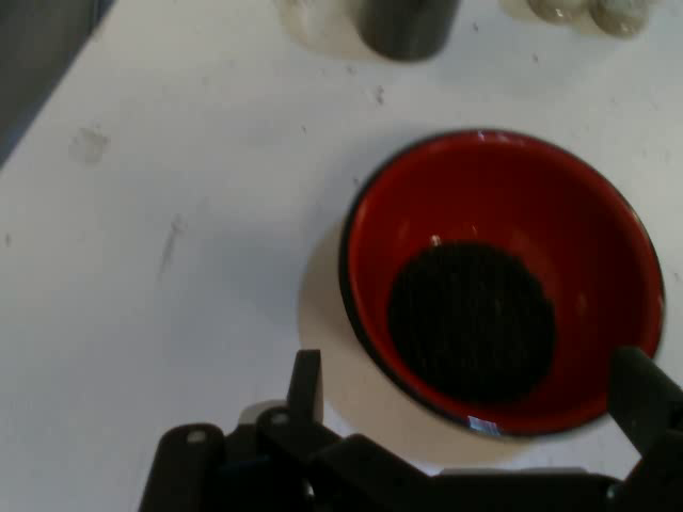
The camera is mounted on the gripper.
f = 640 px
In camera coordinates, point (377, 80) has a depth of four hundred twenty-three millimetres.
The camera sees point (267, 62) at a depth of four hundred twenty millimetres.
The nearer to the camera, of point (523, 114) and point (183, 271), is point (183, 271).
The vector from point (523, 114) to point (377, 80) has a length of ninety-eight millimetres.
From the viewpoint of this photo, point (195, 108) is four hundred millimetres away.
In this image, the depth of point (223, 125) is roughly three hundred ninety-seven millimetres.
